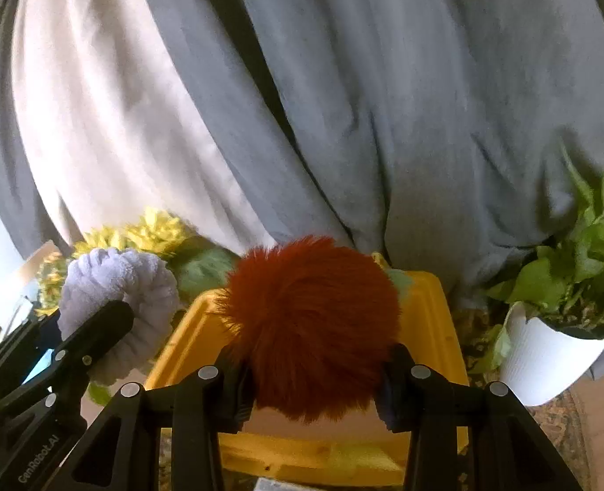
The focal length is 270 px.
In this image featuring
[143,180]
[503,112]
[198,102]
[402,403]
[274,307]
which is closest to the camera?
[402,403]

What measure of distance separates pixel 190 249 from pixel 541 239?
1.677 ft

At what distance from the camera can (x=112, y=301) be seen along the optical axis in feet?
0.36

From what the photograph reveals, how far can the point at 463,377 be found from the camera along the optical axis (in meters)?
0.16

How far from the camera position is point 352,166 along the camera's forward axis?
294 mm

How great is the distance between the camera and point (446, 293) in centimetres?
33.4

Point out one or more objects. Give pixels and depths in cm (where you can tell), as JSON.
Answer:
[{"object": "white pot", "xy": [548, 352]}, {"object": "red furry ball", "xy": [309, 325], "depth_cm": 8.0}, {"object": "towel", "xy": [133, 294], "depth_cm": 12.3}, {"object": "yellow bin", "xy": [446, 343], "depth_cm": 19.2}]

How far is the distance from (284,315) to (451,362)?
0.17m

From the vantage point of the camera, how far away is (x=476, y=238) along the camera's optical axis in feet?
0.96

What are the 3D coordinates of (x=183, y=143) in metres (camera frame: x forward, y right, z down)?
(0.363, -0.179, -0.154)

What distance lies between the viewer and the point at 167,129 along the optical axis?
1.117 feet

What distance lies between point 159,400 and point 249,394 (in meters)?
0.03

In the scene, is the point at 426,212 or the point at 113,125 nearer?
the point at 426,212

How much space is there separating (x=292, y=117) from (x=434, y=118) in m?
0.15

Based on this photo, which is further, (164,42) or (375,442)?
(164,42)

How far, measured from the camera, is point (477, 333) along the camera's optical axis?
1.049ft

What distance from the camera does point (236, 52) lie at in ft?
0.72

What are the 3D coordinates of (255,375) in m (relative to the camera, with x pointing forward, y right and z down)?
(0.082, -0.016, 0.043)
